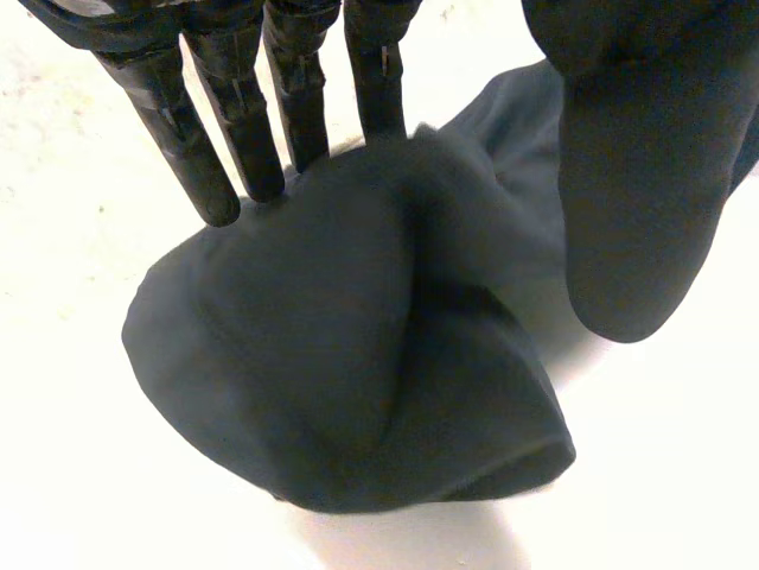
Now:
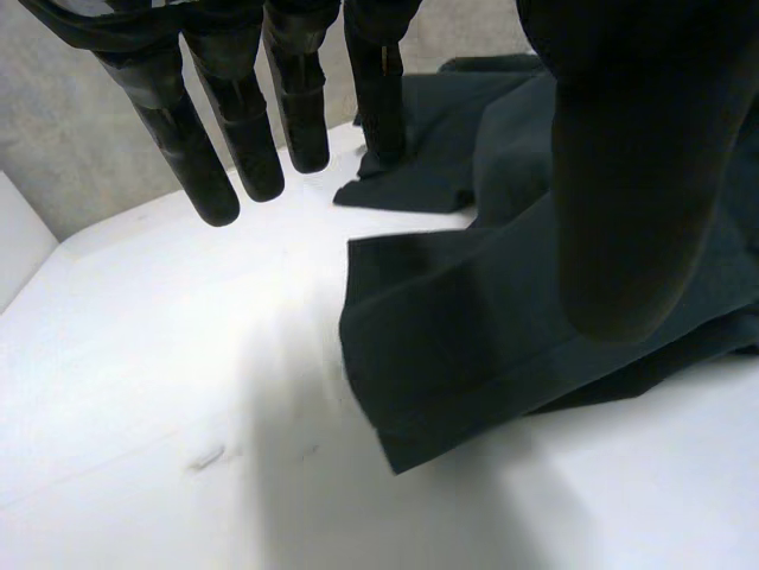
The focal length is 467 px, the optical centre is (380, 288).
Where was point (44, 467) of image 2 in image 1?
out of view
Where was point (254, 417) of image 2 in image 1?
out of view
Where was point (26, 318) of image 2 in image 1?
out of view
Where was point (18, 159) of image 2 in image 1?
out of view
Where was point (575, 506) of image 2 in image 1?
out of view
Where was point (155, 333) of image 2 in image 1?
out of view
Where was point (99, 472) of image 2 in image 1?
out of view
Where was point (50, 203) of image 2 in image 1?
out of view
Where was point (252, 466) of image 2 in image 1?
out of view
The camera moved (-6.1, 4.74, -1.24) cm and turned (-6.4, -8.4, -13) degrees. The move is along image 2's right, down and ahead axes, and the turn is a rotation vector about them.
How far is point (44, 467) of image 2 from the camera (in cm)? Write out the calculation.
Match in image 1: out of view, so can't triangulate
Depth ≈ 25.0 cm
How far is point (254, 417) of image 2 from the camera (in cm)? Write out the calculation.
Match in image 1: out of view, so can't triangulate
Depth ≈ 23.5 cm
